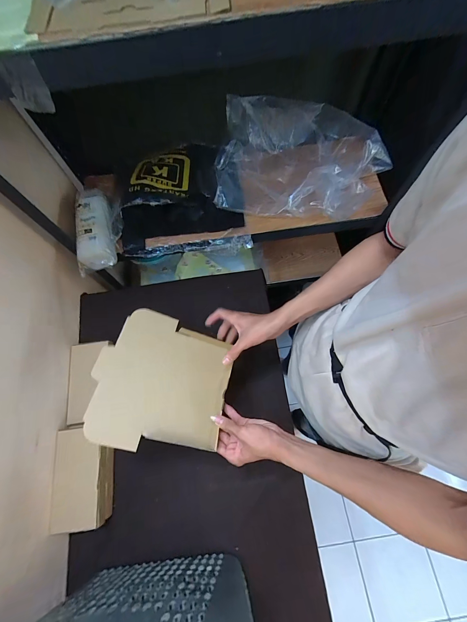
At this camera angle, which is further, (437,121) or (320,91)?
(437,121)

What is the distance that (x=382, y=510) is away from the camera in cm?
36.5

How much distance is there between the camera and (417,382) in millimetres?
290

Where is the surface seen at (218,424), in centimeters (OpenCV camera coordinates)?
(-2.7, 20.8, 47.9)

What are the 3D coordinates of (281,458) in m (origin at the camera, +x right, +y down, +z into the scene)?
(0.081, 0.245, 0.435)

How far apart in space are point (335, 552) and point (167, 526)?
1.060m

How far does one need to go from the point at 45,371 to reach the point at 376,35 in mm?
902

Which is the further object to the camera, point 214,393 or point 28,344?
point 28,344

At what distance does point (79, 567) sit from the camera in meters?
0.543

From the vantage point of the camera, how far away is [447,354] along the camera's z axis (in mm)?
244

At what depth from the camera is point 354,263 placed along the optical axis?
47.4 centimetres

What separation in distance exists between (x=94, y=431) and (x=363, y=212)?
2.700ft

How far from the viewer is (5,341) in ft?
1.952

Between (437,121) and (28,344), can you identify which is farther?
(437,121)

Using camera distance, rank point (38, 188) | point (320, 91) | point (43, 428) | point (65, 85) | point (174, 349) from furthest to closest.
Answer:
1. point (38, 188)
2. point (320, 91)
3. point (43, 428)
4. point (174, 349)
5. point (65, 85)

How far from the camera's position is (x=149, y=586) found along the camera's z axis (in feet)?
1.408

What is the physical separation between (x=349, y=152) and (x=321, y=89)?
0.594 ft

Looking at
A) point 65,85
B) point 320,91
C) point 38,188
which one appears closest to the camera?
point 65,85

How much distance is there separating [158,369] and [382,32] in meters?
0.629

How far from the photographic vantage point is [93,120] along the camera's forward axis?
25.36 inches

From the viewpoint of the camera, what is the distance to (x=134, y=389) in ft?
1.571

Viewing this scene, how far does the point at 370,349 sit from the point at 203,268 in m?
0.854

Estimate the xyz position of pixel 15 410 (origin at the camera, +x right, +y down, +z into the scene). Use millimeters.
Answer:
(-488, 223, 584)
